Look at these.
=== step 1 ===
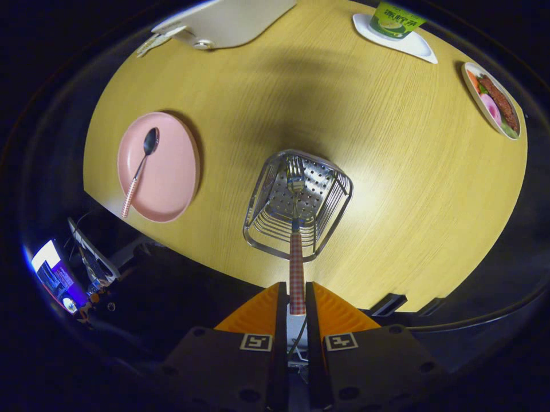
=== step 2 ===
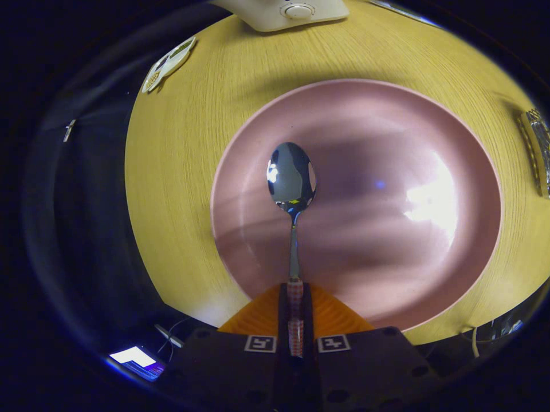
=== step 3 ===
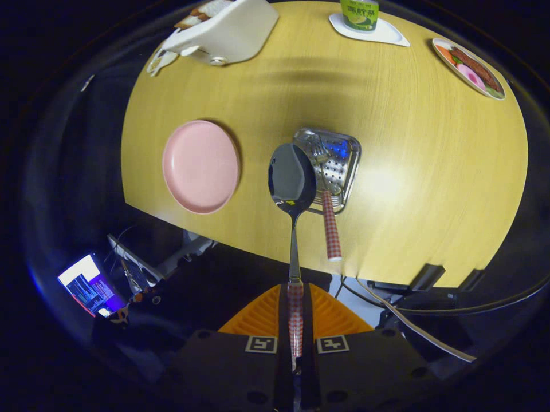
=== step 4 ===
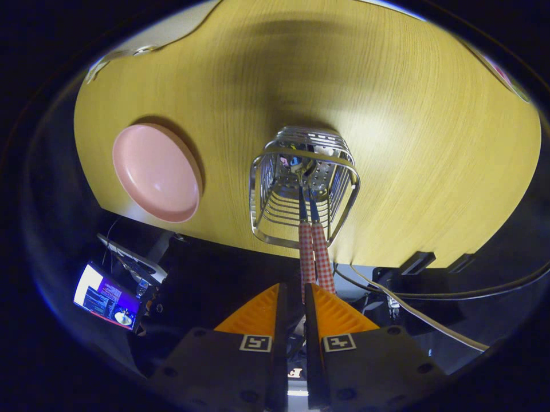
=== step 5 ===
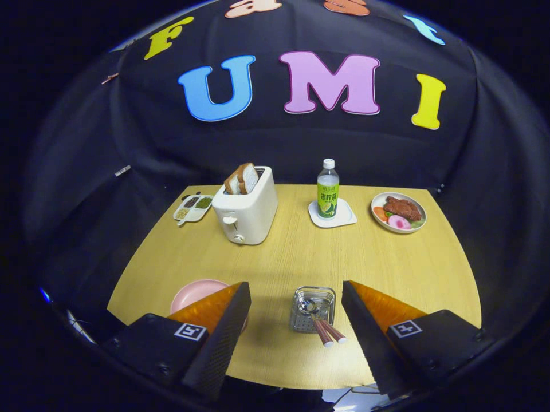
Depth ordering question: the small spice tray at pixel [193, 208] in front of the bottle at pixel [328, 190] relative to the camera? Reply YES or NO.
NO
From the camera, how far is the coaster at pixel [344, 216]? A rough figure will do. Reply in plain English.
Depth: 587 mm.
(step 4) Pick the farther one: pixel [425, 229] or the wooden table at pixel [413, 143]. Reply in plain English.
Pixel [425, 229] is the more distant one.
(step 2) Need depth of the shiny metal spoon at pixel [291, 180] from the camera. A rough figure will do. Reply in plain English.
That's 132 mm.
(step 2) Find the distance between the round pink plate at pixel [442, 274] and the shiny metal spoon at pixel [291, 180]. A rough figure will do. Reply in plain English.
I get 136 mm.
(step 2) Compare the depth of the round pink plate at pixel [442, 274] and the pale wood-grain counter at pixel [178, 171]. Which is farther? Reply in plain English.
The more distant is the pale wood-grain counter.
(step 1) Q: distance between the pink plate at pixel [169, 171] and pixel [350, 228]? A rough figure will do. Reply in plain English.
I'd say 307 mm.
